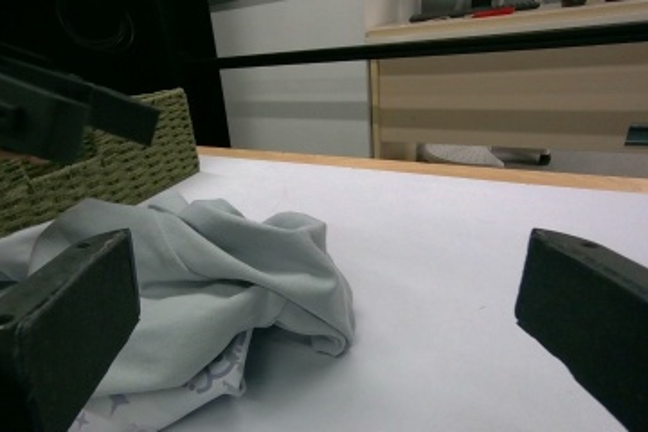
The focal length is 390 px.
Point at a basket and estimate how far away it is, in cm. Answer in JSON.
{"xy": [123, 171], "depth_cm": 47.0}
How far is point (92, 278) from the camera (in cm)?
7.5
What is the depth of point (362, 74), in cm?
150.3
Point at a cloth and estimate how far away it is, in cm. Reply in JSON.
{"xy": [236, 274], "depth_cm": 19.8}
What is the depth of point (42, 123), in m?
0.167
